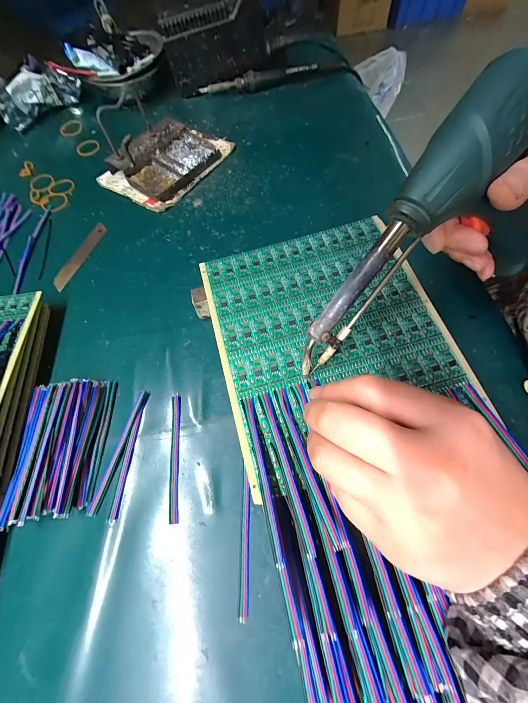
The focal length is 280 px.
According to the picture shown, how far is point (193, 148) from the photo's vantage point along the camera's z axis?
1.243 ft

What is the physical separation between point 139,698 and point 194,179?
470 millimetres

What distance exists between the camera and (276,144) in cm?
38.9

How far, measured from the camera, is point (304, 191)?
1.144 feet

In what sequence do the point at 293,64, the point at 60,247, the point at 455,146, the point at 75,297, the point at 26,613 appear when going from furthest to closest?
the point at 293,64 > the point at 60,247 > the point at 75,297 > the point at 26,613 > the point at 455,146

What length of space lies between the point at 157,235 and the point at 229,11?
0.34 meters

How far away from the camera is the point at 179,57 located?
0.41m

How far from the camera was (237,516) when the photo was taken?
0.661ft

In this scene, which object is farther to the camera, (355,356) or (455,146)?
(355,356)

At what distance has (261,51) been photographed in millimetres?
422

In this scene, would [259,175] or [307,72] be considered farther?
[307,72]

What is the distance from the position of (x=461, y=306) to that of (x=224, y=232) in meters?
0.25

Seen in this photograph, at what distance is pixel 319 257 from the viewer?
0.793ft

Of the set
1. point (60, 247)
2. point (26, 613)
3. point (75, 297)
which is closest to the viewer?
point (26, 613)

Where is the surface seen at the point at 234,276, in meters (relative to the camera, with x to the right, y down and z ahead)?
(-0.025, -0.064, 0.241)

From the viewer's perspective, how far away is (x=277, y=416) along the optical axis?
192 millimetres

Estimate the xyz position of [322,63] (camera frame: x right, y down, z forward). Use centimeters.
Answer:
(8.8, -43.8, 42.8)

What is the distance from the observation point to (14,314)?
25.9cm

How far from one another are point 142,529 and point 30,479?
0.284 ft

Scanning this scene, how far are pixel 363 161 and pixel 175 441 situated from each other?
39.9 cm

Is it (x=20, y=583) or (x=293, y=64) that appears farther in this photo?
(x=293, y=64)

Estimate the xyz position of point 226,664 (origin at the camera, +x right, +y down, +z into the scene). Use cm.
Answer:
(-2.3, 18.8, 17.0)

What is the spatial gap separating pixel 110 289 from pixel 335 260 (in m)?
0.23
